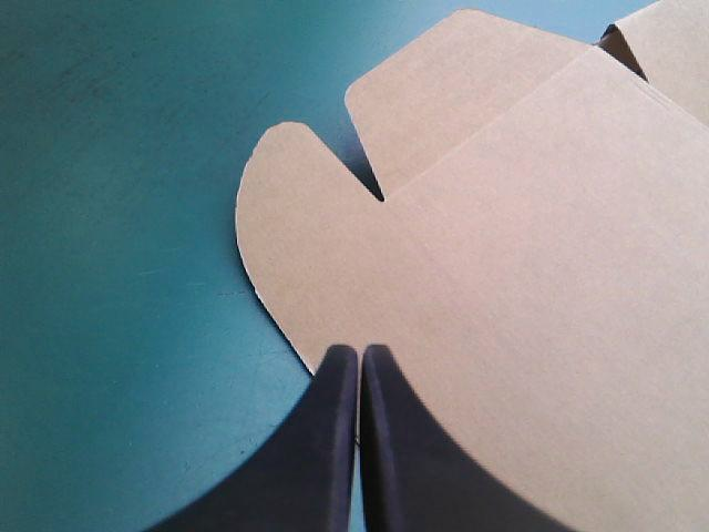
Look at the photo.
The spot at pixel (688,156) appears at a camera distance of 0.325 metres.
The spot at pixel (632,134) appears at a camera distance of 0.337 metres.
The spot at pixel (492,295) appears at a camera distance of 0.319 metres.
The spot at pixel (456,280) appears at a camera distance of 0.325 metres.
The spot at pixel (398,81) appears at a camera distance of 0.386 metres.
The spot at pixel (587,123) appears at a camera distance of 0.344 metres.
